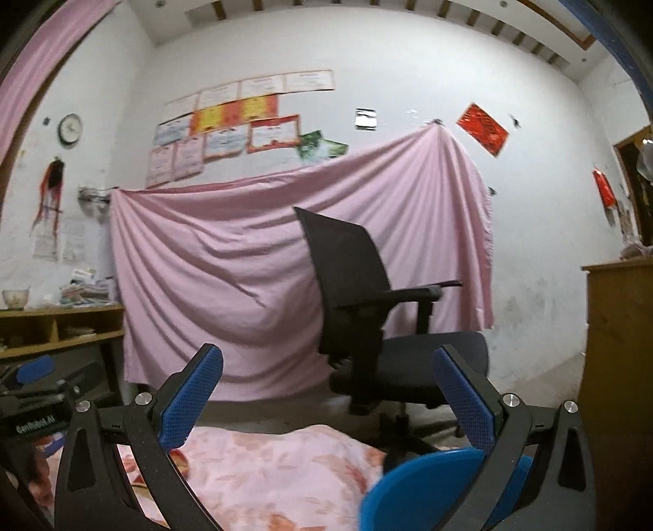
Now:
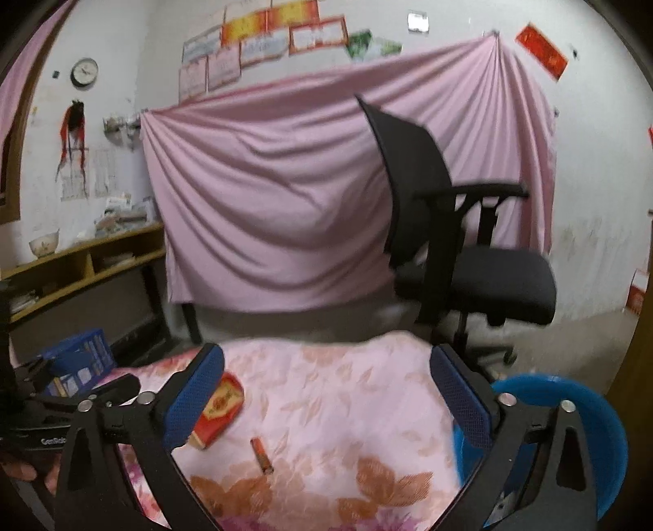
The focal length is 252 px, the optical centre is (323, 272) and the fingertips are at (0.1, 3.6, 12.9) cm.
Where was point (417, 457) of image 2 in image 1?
[315, 515]
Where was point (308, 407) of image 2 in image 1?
[237, 479]
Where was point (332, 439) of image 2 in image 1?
[253, 501]
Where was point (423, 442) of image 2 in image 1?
[321, 505]
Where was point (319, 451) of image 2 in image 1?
[243, 508]
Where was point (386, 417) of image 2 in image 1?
[294, 487]
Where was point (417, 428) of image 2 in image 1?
[317, 496]
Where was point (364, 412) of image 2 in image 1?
[278, 483]
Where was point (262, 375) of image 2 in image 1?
[204, 454]
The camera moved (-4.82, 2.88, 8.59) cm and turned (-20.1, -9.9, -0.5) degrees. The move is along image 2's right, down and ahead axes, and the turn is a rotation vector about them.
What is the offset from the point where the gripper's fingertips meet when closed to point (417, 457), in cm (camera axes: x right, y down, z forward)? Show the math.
In image 1: (315, 515)
Lens distortion: too large to triangulate
Depth by eye ≈ 14.4 cm
Right of the camera ≈ 7.2 cm
Down from the camera ≈ 14.2 cm
Offset = (right, down, depth) − fingertips = (7.2, 14.2, 14.4) − (0.1, 3.6, 12.9) = (7.1, 10.6, 1.5) cm
If I closed now, would that point be between the fingertips? no
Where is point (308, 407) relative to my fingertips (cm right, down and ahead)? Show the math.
In image 1: (237, 479)
Lens distortion: too large to triangulate
Depth by eye ≈ 22.5 cm
Right of the camera ≈ -1.5 cm
Down from the camera ≈ 13.5 cm
Offset = (right, down, depth) − fingertips = (-1.5, 13.5, 22.5) − (0.1, 3.6, 12.9) = (-1.6, 9.9, 9.6) cm
If I closed now, would that point be between the fingertips? no
